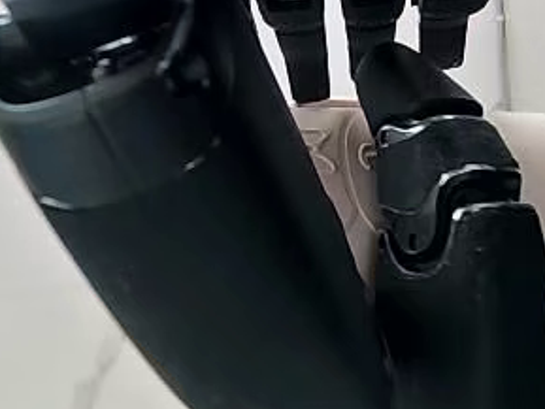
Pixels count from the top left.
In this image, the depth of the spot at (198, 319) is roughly 79 millimetres.
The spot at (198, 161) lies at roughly 69 millimetres from the camera.
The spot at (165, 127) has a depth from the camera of 65 millimetres.
